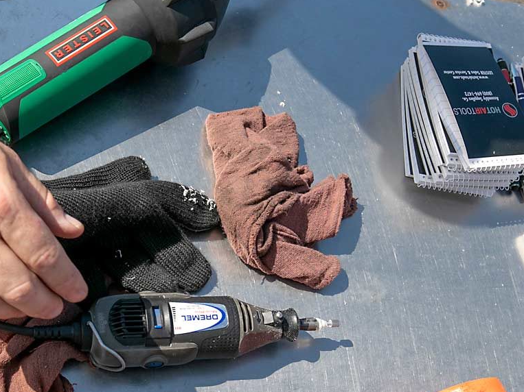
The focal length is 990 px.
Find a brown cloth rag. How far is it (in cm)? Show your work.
Position in the image: (275, 196)
Edge pixels: (228, 112), (323, 286)
Size in pixels = sqrt((323 - 228)^2 + (286 - 112)^2) = 198 px
Physical size: about 17.0 cm
Depth = focal length * physical size / size in pixels = 990 * 17.0 / 198 = 85.0 cm
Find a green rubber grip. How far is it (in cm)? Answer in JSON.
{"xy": [62, 69], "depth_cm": 82.1}
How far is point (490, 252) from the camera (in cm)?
90.5
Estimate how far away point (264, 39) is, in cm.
95.6
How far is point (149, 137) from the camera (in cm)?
88.2
